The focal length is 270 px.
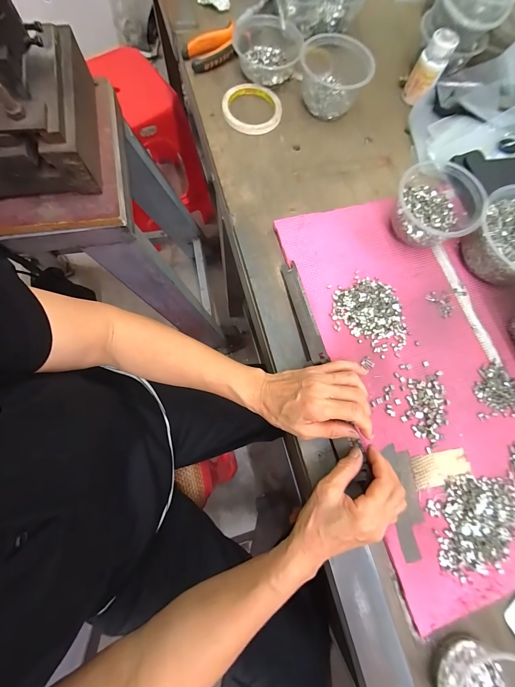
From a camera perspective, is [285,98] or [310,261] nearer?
[310,261]

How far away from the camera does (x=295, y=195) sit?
42.9cm

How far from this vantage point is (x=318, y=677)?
0.364 meters

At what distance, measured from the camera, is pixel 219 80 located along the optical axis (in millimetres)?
466

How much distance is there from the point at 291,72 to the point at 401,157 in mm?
234

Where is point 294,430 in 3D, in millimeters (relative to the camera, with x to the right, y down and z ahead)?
(42, 99, 309)

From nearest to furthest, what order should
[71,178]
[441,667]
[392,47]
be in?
[441,667]
[71,178]
[392,47]

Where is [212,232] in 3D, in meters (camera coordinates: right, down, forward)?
(-0.192, -0.474, 1.165)

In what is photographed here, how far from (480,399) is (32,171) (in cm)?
68.9

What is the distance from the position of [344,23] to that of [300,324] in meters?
0.555

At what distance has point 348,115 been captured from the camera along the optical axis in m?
0.462

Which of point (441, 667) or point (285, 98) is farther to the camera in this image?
point (285, 98)

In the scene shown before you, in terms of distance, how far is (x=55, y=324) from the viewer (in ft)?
0.814

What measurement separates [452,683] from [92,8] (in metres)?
1.820

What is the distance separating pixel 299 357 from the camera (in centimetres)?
37.5

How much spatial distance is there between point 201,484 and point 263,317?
1.272 ft

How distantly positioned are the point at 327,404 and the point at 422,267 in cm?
27.0

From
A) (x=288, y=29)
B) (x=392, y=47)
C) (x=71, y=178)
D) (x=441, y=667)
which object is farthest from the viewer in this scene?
(x=392, y=47)

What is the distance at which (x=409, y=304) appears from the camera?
383mm

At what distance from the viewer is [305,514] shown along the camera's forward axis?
28.8cm

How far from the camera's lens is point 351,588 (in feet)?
1.005

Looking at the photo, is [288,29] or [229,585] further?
[288,29]

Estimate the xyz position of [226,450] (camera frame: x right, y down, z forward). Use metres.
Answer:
(-0.060, 0.207, 0.528)
